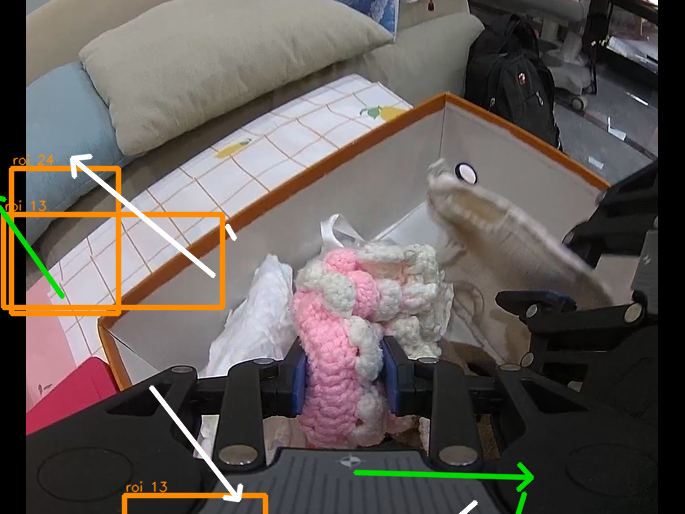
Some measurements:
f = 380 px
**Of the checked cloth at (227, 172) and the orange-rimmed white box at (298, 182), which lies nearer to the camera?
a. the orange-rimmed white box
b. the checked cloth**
a

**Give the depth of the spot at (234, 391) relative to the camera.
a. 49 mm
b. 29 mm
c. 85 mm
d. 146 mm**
c

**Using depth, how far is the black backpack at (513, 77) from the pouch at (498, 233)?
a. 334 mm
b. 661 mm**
b

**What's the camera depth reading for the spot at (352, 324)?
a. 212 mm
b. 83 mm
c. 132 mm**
c

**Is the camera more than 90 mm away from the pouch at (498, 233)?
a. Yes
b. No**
a

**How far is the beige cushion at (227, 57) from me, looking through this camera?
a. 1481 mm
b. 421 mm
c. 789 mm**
b

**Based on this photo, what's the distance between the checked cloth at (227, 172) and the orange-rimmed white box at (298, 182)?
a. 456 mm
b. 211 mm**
b

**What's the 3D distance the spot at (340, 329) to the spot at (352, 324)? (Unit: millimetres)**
5 mm.

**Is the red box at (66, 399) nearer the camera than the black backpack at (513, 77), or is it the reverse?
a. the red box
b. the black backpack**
a

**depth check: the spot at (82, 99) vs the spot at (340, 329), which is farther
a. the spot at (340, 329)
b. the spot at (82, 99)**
b

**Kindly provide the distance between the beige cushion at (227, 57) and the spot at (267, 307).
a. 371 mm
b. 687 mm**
a

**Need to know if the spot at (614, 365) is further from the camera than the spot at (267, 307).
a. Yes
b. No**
b

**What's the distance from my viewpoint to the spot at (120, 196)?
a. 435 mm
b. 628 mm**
a

